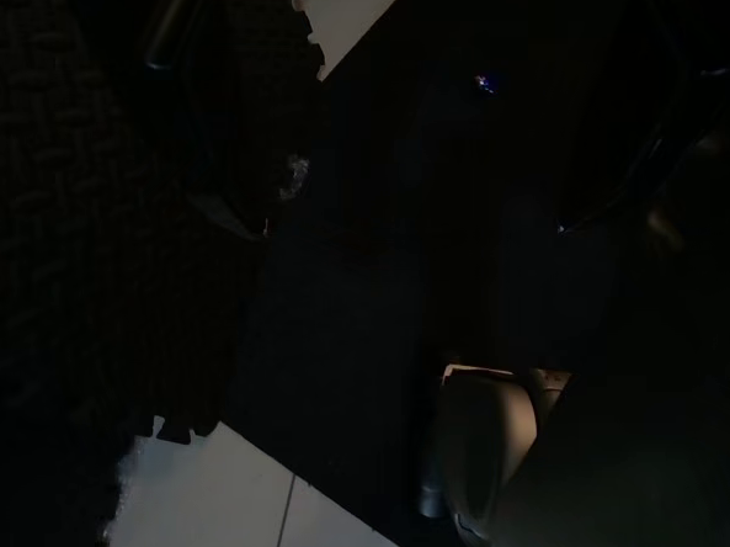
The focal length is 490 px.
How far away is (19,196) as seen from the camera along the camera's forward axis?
0.295 metres

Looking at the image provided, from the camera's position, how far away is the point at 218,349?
51.8 centimetres

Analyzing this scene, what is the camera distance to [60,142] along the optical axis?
316 millimetres

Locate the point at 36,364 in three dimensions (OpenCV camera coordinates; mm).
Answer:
(-215, 59, 320)

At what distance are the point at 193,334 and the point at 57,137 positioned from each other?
219 millimetres

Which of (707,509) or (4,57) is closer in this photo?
(707,509)

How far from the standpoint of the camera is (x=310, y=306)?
0.599 meters

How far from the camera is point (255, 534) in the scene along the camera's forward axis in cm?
50.4

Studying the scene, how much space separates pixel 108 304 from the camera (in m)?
0.365

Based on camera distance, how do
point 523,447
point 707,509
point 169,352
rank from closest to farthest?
point 707,509, point 523,447, point 169,352

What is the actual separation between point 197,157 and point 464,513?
0.783ft

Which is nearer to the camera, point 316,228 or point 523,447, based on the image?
point 523,447

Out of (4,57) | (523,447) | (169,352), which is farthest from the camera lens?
(169,352)

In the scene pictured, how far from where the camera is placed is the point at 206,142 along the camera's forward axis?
80 millimetres

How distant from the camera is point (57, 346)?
13.03 inches

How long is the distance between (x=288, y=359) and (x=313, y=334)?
4.1cm

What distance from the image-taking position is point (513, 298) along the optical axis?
0.620 metres

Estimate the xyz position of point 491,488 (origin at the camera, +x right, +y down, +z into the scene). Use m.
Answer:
(0.058, 0.098, 0.219)

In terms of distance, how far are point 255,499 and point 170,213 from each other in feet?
1.007

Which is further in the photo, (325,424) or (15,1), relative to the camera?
(325,424)

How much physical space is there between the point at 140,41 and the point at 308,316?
53.6 cm

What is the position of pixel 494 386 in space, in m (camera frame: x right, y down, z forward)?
(0.065, 0.057, 0.244)

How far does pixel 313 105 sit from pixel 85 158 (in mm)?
373
